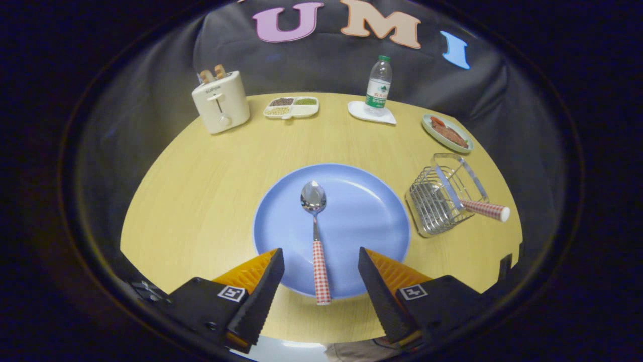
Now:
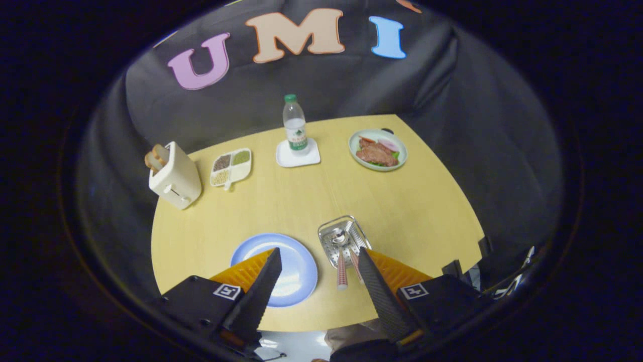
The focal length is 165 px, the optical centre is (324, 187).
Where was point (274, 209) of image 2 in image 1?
[342, 150]
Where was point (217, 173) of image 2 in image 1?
[274, 107]
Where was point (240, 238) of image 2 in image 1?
[284, 170]
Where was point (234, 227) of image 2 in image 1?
[280, 157]
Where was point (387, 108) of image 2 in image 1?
[449, 109]
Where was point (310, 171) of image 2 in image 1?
[384, 128]
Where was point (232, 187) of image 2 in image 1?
[290, 120]
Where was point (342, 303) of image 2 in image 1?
hidden
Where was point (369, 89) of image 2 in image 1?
[439, 85]
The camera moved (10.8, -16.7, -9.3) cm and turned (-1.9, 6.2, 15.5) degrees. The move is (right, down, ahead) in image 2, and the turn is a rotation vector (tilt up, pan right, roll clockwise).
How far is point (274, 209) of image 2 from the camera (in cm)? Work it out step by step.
In image 1: (342, 150)
Lens distortion: too large to triangulate
Depth by eye ≈ 41.7 cm
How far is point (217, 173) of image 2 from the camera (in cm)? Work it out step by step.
In image 1: (274, 107)
Lens distortion: too large to triangulate
Depth by eye ≈ 47.3 cm
